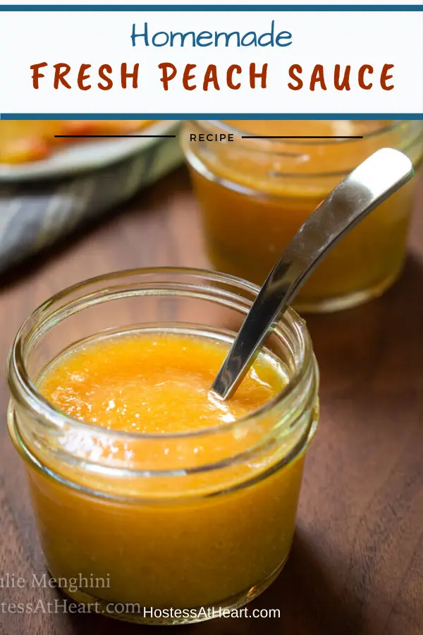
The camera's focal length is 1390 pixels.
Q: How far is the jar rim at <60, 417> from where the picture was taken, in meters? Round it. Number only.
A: 0.29
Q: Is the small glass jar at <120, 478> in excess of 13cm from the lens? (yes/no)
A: Yes
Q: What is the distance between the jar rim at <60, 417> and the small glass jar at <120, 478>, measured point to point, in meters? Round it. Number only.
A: 0.02
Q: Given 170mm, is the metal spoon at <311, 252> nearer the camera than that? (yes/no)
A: No
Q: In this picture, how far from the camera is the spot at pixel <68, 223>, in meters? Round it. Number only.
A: 0.46
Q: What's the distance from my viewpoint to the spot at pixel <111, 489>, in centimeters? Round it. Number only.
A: 29
